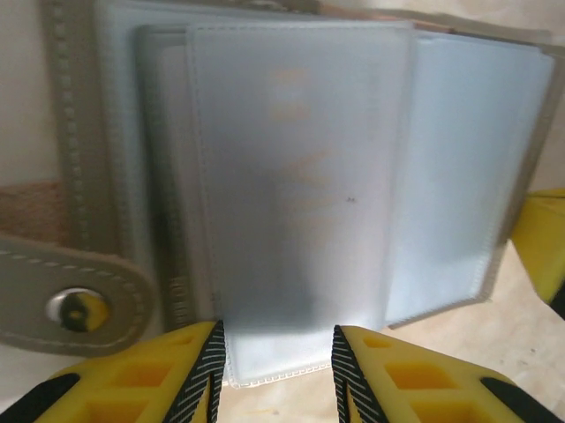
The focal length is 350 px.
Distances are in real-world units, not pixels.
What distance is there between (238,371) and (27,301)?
58mm

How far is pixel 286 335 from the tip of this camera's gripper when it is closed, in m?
0.008

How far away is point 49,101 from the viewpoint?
6.9 cm

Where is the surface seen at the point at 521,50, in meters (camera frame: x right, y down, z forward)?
(0.083, -0.056, 0.116)

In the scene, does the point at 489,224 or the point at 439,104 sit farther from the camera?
the point at 489,224

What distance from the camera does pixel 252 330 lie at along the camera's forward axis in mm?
97

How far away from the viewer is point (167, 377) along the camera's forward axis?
0.063 m

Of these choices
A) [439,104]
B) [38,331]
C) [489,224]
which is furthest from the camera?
[489,224]

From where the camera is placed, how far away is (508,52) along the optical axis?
4.48 inches

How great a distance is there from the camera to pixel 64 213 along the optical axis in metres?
0.075

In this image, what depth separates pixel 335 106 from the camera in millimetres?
87

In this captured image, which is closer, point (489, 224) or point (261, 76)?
point (261, 76)

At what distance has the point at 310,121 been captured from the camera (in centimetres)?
8.5

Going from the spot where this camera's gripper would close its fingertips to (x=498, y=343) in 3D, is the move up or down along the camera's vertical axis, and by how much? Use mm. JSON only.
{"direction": "down", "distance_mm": 34}

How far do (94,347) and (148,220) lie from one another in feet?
0.094

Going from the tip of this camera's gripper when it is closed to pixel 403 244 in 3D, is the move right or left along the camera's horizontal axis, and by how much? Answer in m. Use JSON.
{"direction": "right", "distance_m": 0.041}

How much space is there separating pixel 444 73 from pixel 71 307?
0.374 feet

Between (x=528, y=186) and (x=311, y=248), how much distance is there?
0.110 m

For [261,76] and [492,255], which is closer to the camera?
[261,76]

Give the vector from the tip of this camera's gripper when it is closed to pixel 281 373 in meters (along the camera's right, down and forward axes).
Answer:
(0.001, 0.015, 0.014)

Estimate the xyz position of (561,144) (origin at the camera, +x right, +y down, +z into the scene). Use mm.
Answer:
(124, -31, 149)

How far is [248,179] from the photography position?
83 mm

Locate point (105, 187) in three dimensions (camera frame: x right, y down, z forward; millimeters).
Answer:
(-37, -6, 75)

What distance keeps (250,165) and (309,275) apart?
3.6 cm

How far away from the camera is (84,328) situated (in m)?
0.068

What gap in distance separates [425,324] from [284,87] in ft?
0.389

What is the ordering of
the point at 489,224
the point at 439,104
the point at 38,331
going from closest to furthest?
the point at 38,331
the point at 439,104
the point at 489,224
